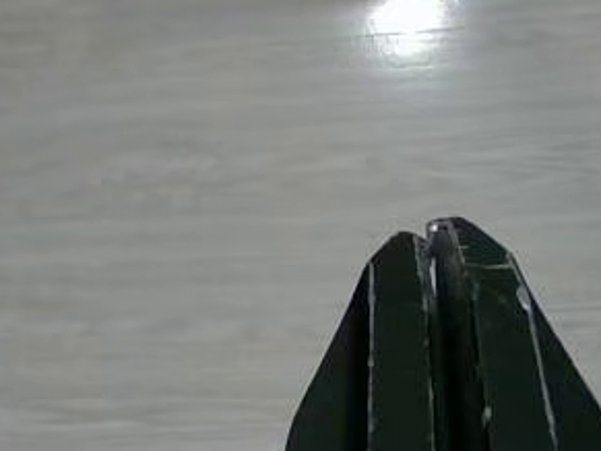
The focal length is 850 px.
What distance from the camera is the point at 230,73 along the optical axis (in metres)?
1.01

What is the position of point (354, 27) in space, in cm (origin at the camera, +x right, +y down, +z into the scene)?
(6.5, -23.7, 100.5)

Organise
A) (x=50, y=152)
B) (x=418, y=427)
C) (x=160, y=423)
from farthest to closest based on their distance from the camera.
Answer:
(x=50, y=152) → (x=160, y=423) → (x=418, y=427)

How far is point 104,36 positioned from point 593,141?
606 mm

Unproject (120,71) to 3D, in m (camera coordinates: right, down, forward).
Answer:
(-0.216, -0.188, 1.044)

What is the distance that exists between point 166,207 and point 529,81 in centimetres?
42.7

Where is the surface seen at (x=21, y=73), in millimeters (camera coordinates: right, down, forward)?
(-342, -189, 1073)

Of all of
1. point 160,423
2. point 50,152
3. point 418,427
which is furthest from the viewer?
point 50,152

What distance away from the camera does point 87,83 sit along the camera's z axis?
104.6 centimetres

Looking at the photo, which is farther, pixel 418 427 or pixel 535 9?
pixel 535 9

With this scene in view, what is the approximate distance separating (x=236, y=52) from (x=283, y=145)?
0.479 feet

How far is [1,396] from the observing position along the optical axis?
0.90m

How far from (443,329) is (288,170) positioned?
0.86 metres

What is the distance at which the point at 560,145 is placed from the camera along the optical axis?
2.924ft

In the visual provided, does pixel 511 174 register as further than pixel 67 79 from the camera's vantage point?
No

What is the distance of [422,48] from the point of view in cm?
97.5

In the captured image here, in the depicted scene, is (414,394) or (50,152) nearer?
(414,394)

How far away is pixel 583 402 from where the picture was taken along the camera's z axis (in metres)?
0.07

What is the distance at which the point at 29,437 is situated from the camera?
34.64 inches

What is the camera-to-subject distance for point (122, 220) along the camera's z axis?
96.1 cm

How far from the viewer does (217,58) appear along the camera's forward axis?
40.35 inches
